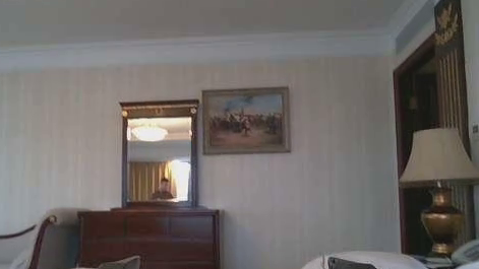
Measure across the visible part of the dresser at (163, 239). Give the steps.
Physical size ~ 109.7 cm
Edges: (81, 237), (219, 241)
Size in pixels = sqrt((219 - 81)**2 + (241 - 237)**2) = 138 px
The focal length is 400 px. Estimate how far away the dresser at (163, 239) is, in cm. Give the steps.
Depth = focal length * physical size / size in pixels = 400 * 109.7 / 138 = 318.0 cm
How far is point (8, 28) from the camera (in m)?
3.33
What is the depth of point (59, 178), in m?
3.65
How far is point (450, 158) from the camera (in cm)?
205.2
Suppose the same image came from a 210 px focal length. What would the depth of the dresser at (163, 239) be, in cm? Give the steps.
Depth = focal length * physical size / size in pixels = 210 * 109.7 / 138 = 166.9 cm
